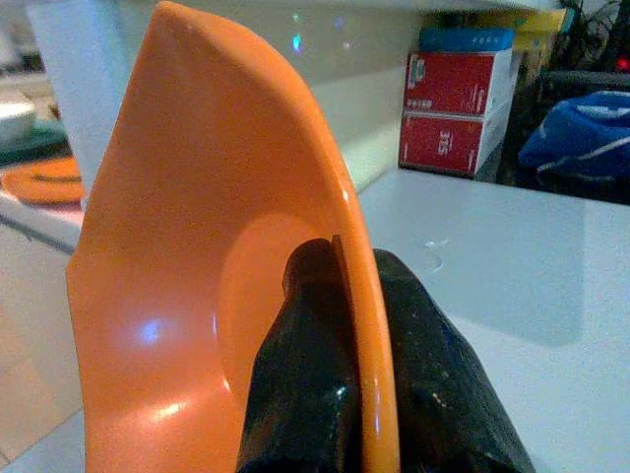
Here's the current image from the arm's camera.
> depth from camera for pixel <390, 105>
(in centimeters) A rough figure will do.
69 centimeters.
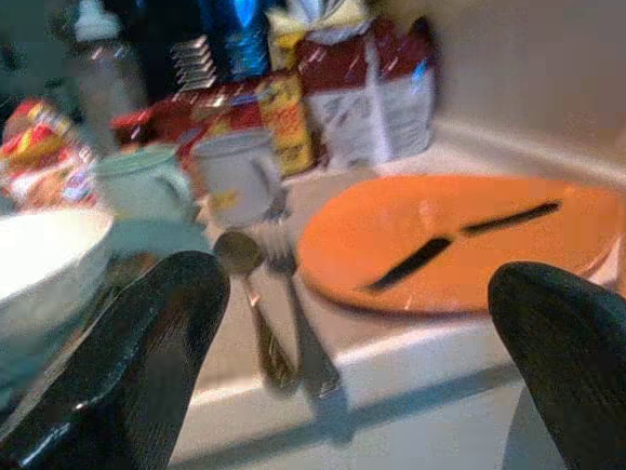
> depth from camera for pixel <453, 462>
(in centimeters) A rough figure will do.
31 centimeters.
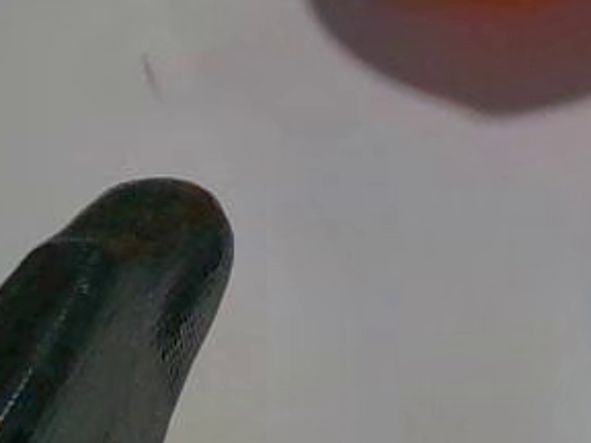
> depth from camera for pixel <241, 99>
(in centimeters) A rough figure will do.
31 centimeters.
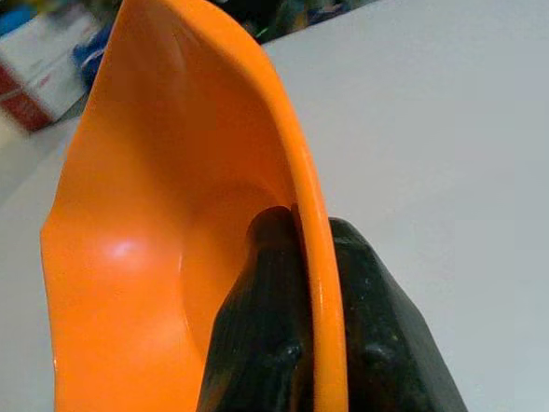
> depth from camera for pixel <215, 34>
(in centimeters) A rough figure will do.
7 centimeters.
